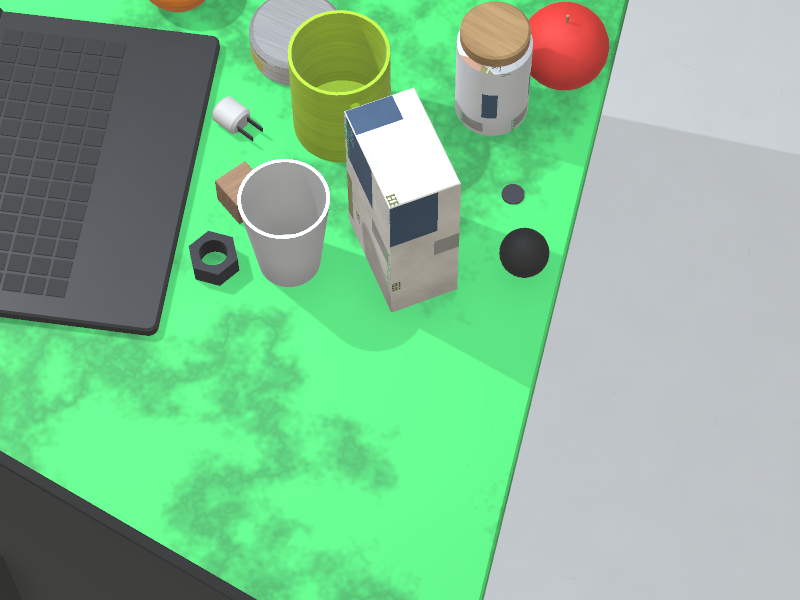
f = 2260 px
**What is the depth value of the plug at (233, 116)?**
I'd say 1.99 m.

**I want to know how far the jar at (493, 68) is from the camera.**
Roughly 1.92 m.

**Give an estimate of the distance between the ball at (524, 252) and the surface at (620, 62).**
Best guess: 0.94 m.

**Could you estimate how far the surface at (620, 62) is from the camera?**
That's 2.80 m.

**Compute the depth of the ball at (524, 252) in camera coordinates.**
The ball at (524, 252) sits about 1.91 m away.

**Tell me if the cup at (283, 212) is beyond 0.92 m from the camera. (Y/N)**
Y.

